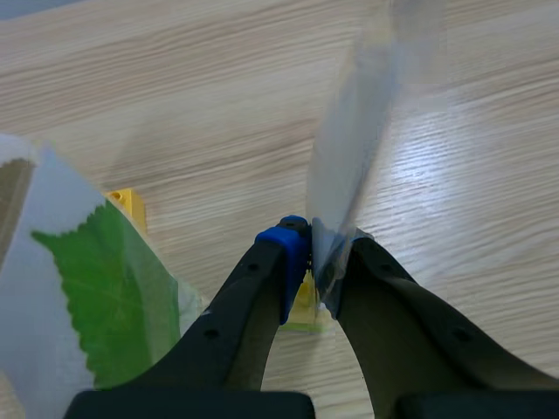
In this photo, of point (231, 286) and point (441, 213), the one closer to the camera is point (231, 286).
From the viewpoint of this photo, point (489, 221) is 7.2 inches away.
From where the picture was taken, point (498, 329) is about 6.3 inches away.
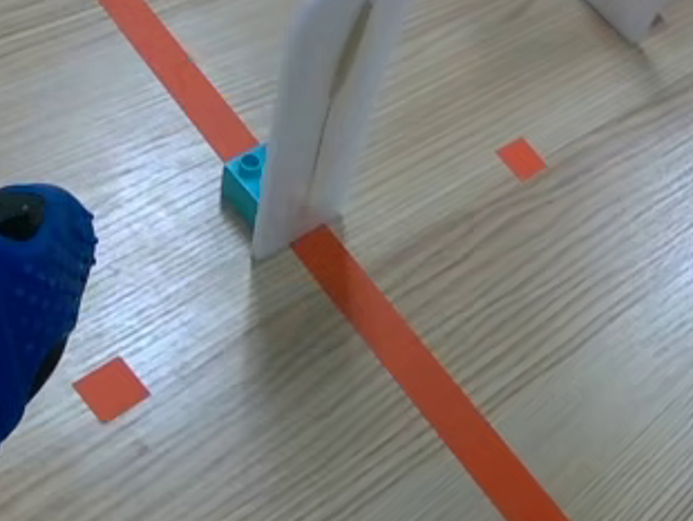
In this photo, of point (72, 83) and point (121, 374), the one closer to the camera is point (121, 374).
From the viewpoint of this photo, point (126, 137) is 14.9 inches away.
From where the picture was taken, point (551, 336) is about 14.6 inches away.
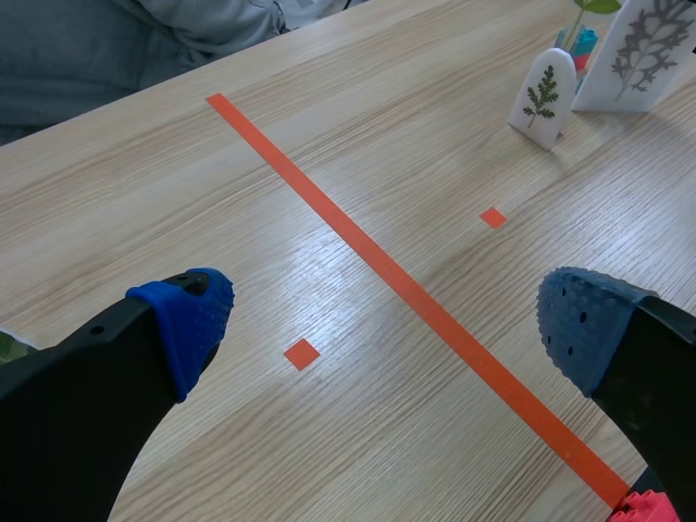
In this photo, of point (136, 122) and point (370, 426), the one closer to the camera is point (370, 426).
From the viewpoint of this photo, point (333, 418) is 11.7 inches away.
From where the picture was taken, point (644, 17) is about 15.4 inches away.
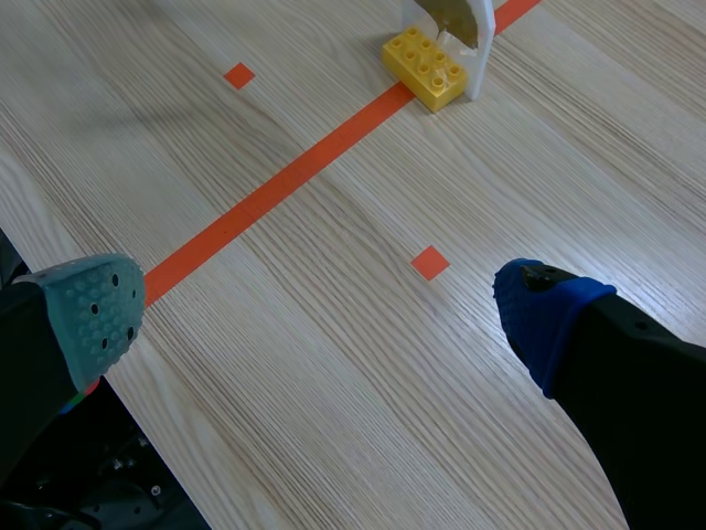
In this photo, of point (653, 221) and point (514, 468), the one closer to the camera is point (514, 468).
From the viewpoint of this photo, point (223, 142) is 13.0 inches away.
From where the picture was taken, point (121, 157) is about 12.8 inches away.
